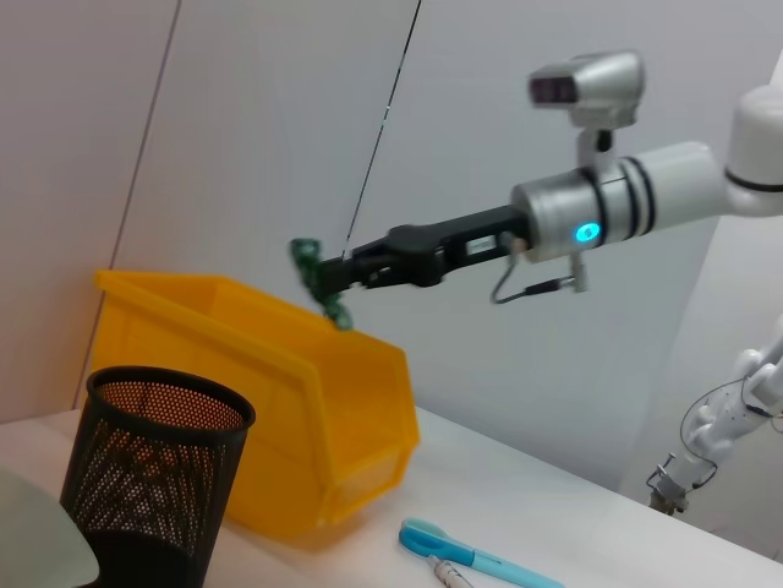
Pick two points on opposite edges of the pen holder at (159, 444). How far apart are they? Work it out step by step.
Physical span ≈ 7.6 cm
Opposite edges: (70, 463), (227, 500)
Span in pixels = sqrt((227 - 70)^2 + (500 - 463)^2) = 161 px
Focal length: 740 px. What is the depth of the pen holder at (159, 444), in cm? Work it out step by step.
Depth = focal length * physical span / span in pixels = 740 * 7.6 / 161 = 34.9 cm
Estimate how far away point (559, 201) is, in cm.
52.0
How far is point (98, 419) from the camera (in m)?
0.34
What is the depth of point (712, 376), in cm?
236.3
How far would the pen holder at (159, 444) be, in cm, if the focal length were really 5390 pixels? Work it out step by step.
Depth = focal length * physical span / span in pixels = 5390 * 7.6 / 161 = 254.4 cm
